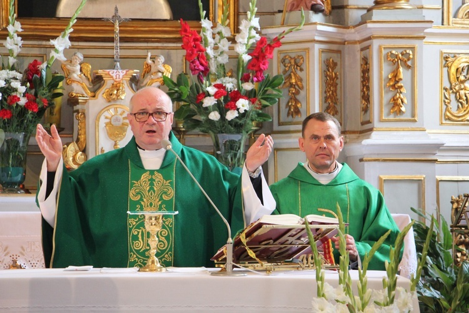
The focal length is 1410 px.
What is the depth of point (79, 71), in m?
11.310
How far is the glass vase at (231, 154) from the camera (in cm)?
1094.7
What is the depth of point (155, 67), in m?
11.495
